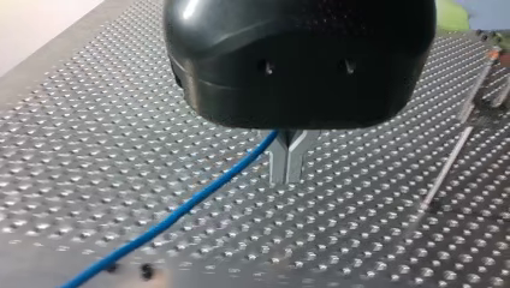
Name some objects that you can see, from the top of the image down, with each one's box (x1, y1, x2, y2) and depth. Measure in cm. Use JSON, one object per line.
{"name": "green object", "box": [435, 0, 469, 31], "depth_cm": 81.8}
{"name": "thin metal rod", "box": [421, 126, 474, 209], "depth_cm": 31.3}
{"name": "small black screw", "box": [141, 263, 154, 281], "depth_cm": 28.4}

